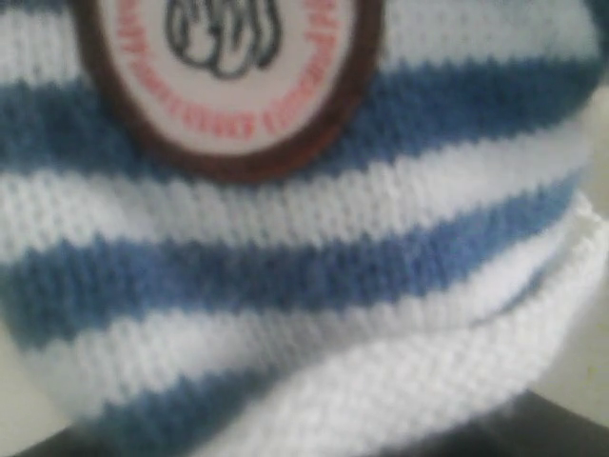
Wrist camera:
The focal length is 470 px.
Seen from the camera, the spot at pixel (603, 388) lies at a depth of 162 millimetres.
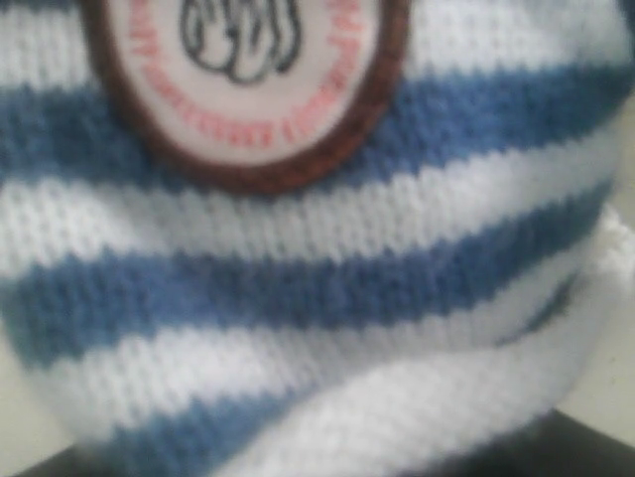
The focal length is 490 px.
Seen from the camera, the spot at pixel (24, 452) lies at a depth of 227 millimetres.
